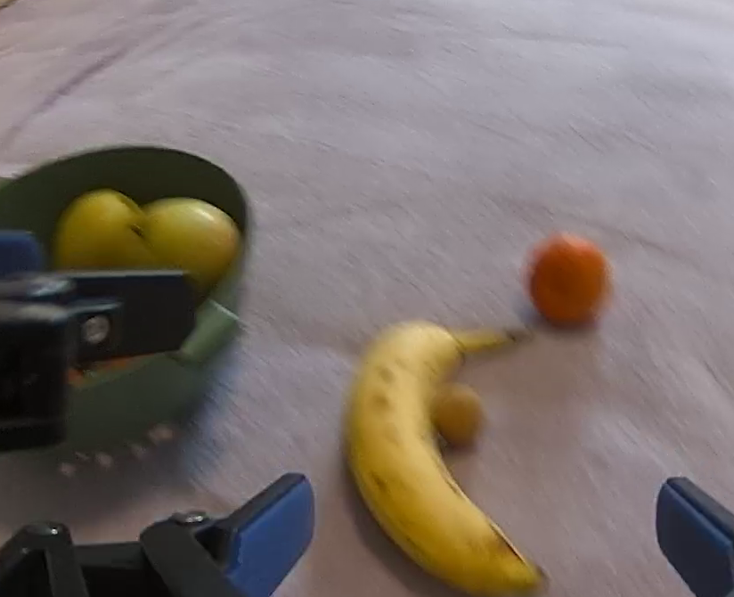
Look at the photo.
Operator: Has the surface at column 413, row 378 got more than 10 cm of space between it and the camera? Format: JSON
Robot: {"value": true}
Operator: What's the camera depth reading for the surface at column 437, row 469 in centimetres? Format: JSON
Robot: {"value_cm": 26.7}
Operator: How do the surface at column 14, row 568 and the surface at column 283, row 53 compare, which is closer to the camera? Format: JSON
Robot: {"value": "surface at column 14, row 568"}
Operator: From this vantage point, how far off is the surface at column 541, row 166 in centimetres? Format: JSON
Robot: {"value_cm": 45.6}
